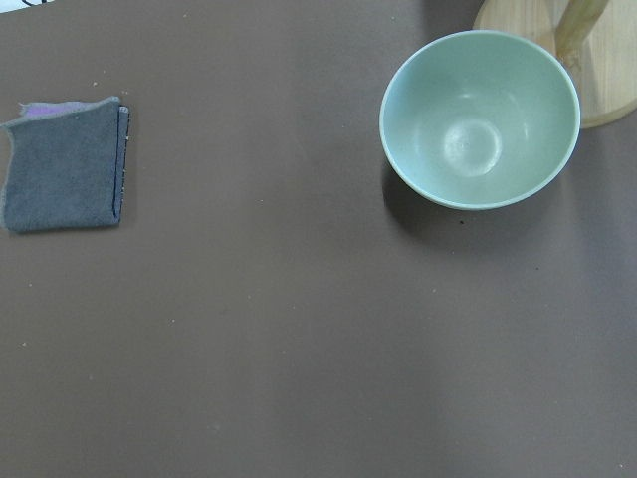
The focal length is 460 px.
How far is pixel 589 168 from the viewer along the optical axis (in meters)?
0.357

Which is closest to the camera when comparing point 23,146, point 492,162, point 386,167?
point 492,162

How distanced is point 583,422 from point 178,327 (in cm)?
32.3

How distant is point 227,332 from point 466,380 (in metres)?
0.196

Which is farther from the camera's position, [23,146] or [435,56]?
[23,146]

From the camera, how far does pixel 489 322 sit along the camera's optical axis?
1.150 feet

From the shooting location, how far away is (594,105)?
0.356 meters

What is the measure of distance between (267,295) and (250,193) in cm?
9.2

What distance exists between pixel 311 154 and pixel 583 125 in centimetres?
22.0

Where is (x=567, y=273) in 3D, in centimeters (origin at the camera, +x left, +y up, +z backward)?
(-18.6, -2.7, -34.6)

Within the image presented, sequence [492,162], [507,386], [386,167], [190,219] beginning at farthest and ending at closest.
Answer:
1. [190,219]
2. [386,167]
3. [492,162]
4. [507,386]

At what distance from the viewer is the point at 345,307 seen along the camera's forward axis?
375 mm

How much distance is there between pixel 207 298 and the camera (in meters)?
0.400

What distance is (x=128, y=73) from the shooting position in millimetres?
460

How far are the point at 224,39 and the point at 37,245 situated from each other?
26.9 cm

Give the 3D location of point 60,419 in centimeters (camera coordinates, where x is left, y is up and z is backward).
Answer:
(23.0, -16.2, -40.7)

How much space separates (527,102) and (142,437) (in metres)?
0.412

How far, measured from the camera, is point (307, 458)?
359 mm

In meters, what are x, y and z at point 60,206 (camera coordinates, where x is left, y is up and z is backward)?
(0.247, 0.029, -0.437)

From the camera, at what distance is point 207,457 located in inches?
14.76

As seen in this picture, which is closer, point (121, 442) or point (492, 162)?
point (492, 162)

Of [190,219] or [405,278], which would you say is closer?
[405,278]

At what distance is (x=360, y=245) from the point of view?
0.381 m
